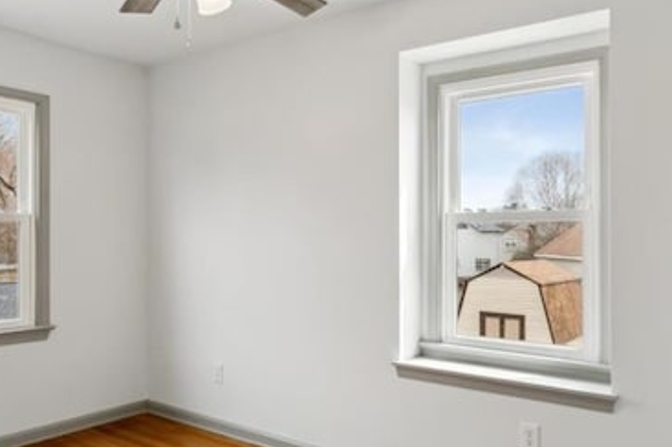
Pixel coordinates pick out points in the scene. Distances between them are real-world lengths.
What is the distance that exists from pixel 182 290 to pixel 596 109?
2970 millimetres

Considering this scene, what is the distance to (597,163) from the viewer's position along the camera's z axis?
2.67 m

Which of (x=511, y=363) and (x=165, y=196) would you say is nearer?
(x=511, y=363)

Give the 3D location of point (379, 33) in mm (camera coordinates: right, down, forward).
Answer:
(249, -1023, 3196)

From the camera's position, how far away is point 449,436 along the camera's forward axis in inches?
111

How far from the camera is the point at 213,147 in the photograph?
4.04 m

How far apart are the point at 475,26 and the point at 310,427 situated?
7.87 feet

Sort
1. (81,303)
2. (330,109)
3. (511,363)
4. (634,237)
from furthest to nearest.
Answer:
(81,303)
(330,109)
(511,363)
(634,237)

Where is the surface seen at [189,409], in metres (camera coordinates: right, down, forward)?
(-1.02, 1.32, 4.15)

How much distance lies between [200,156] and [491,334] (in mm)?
2328

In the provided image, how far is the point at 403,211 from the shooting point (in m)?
3.12

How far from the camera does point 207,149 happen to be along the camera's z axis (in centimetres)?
408

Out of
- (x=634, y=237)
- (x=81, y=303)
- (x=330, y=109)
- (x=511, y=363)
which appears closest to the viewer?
(x=634, y=237)

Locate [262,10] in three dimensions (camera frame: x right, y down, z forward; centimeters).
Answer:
(-40, -119, 335)

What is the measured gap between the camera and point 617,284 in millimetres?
2361

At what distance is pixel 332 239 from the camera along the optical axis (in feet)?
11.0

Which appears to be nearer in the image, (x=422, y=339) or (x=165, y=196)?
(x=422, y=339)

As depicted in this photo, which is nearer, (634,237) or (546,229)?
(634,237)

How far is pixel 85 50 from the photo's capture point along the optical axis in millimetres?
4161

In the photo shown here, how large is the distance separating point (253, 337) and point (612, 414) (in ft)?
7.23

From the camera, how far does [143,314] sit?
4495mm

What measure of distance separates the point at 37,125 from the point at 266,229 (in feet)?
5.43

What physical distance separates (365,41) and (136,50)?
5.78 ft
